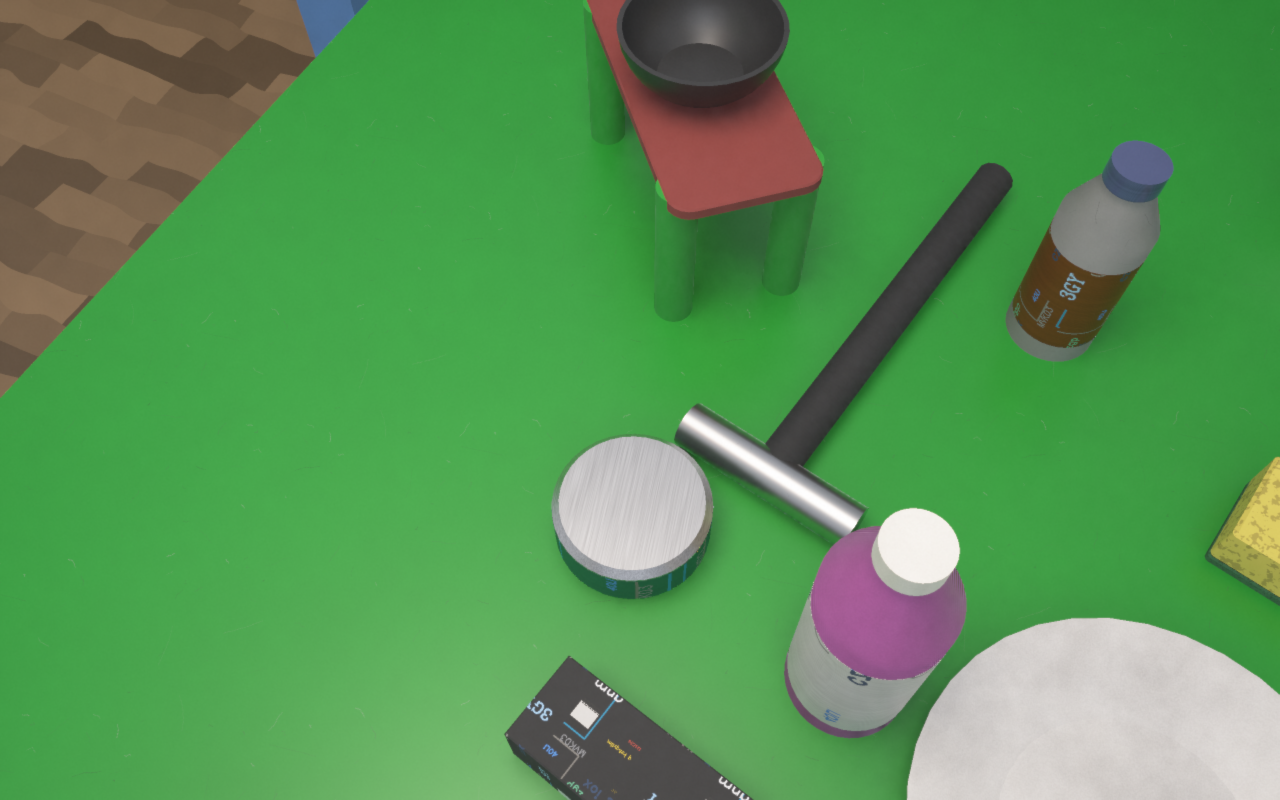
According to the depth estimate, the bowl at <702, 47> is 0.611 meters from the camera.
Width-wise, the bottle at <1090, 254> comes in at 0.052 meters.
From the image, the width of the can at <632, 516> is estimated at 0.083 meters.
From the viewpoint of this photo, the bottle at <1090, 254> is 0.551 meters away.
